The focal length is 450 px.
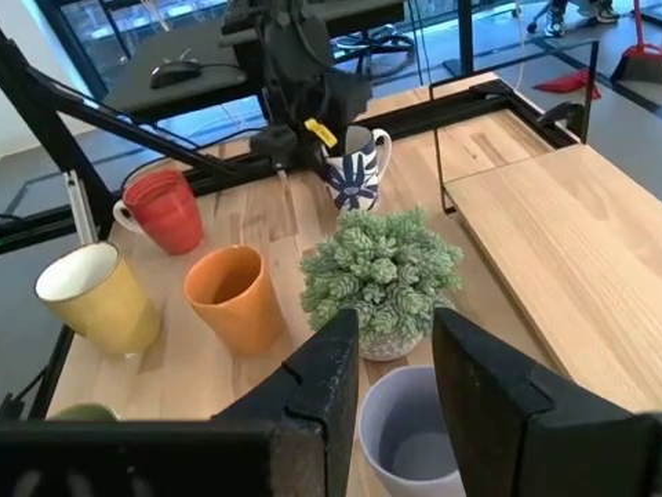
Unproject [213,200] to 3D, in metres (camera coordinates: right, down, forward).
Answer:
(-0.198, -0.080, 0.768)

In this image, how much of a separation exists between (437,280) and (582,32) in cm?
336.4

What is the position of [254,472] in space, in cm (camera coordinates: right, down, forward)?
(-0.6, 1.8, 3.6)

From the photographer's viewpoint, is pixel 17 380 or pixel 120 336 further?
pixel 17 380

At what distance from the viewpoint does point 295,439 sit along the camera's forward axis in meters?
0.041

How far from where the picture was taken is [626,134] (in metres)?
2.020

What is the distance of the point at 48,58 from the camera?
307.9 centimetres

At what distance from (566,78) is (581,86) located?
140 mm

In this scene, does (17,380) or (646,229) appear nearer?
(646,229)

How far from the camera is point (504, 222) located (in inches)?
19.78

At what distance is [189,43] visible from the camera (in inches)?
49.59

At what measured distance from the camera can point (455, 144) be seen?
2.390ft

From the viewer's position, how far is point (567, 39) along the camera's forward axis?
114.92 inches

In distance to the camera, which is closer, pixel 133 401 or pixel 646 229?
pixel 646 229

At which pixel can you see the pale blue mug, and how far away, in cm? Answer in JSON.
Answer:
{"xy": [410, 431], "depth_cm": 35.2}

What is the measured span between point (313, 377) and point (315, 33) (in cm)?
44.5

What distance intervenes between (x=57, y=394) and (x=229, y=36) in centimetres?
75.8

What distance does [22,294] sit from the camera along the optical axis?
6.968 feet
